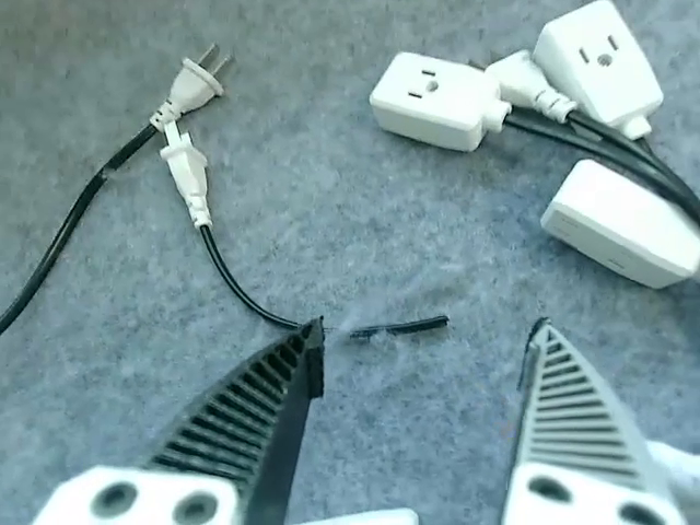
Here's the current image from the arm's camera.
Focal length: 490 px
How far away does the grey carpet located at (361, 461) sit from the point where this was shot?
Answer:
Its depth is about 18.8 cm.
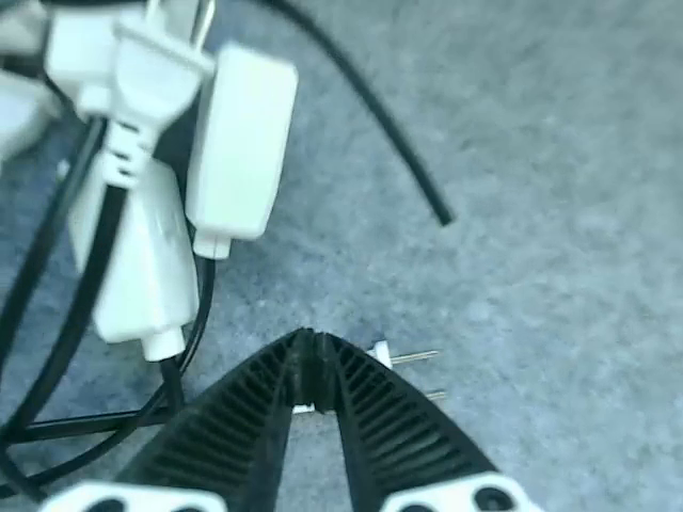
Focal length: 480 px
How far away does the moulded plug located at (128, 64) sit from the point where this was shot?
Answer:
Its depth is about 11.5 cm.
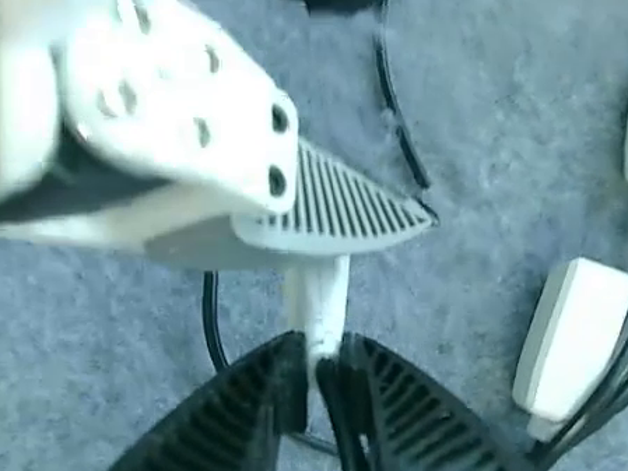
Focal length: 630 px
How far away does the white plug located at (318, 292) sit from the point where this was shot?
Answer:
Its depth is about 13.4 cm.
